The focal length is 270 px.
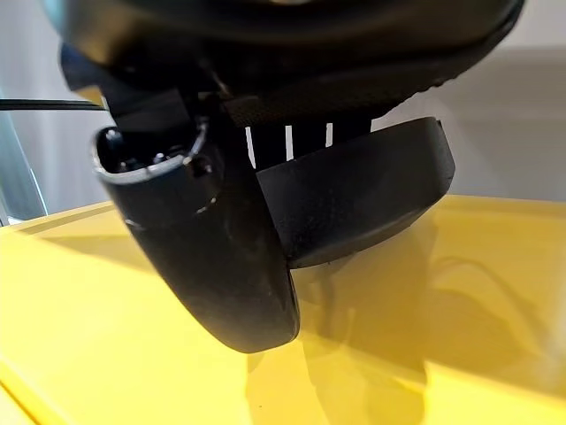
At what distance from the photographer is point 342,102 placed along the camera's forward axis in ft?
0.211

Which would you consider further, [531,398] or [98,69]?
[531,398]

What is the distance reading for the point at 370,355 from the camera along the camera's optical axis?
13.9 centimetres

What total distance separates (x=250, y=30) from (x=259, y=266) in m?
0.051

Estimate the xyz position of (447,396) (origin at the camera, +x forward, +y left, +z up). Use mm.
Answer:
(124, -77, -82)

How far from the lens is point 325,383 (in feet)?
0.425

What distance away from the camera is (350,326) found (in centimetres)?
15.1

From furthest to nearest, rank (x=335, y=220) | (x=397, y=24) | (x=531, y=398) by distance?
(x=531, y=398) → (x=335, y=220) → (x=397, y=24)

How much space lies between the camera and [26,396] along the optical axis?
5.41 inches

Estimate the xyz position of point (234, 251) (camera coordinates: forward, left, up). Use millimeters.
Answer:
(66, 12, -8)

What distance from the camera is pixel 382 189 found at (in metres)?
0.085

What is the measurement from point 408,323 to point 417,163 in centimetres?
10.7

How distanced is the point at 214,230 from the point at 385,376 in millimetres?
121

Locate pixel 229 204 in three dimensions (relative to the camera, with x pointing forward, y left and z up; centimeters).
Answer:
(6.3, 1.3, 0.4)

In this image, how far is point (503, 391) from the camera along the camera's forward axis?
12.3cm

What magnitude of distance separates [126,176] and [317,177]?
0.173 ft

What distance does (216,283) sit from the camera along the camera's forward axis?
67 mm

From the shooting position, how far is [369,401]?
123 mm

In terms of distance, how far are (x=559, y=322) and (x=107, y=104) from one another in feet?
0.788

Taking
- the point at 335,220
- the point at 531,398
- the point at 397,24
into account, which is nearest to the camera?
the point at 397,24

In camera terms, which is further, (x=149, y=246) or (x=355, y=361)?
(x=355, y=361)

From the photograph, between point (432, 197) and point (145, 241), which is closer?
point (145, 241)
